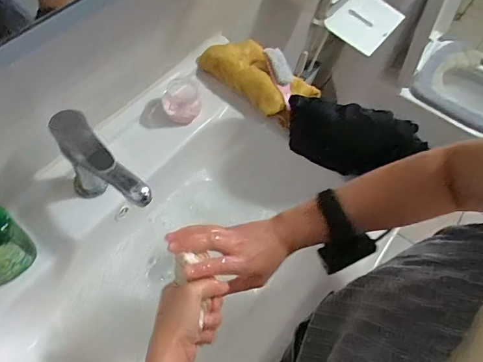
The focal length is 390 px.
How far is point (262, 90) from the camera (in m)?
0.703
